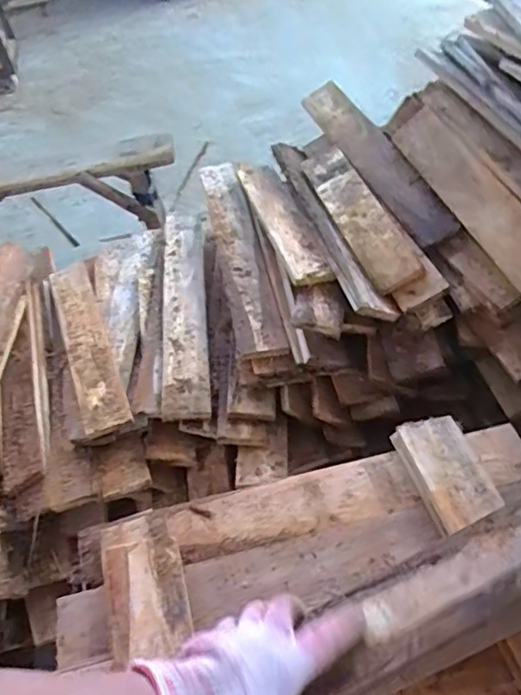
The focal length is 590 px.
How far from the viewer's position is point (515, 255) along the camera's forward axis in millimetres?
783

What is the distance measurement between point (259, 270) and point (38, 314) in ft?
1.424

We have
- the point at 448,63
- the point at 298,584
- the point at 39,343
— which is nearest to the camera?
the point at 298,584

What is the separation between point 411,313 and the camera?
81.9cm

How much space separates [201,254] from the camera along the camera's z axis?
3.467 ft

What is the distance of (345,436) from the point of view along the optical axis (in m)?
0.932

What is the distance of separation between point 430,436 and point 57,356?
675 mm

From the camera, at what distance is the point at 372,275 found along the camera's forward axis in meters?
0.852

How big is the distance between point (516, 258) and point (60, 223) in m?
2.074

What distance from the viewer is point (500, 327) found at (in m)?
0.801

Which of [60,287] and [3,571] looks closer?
[3,571]

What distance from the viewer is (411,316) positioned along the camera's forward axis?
81.8 cm

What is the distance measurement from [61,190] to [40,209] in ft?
0.677

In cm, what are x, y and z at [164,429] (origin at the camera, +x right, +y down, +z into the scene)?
(-14.5, 12.3, 87.5)

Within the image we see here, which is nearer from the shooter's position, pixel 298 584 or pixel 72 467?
pixel 298 584

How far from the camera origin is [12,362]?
1.009 meters

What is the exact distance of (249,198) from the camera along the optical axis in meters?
1.040

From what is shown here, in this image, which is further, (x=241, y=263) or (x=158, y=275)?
(x=158, y=275)

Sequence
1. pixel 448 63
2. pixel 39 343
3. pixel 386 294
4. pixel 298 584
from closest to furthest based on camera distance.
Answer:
pixel 298 584, pixel 386 294, pixel 448 63, pixel 39 343

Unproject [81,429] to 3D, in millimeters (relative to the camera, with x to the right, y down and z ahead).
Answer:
(-268, 123, 866)

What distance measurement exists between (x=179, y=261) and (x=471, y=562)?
741mm

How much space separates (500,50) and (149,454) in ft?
2.576

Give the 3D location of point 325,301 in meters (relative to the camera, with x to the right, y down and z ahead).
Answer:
(0.093, -0.066, 0.853)
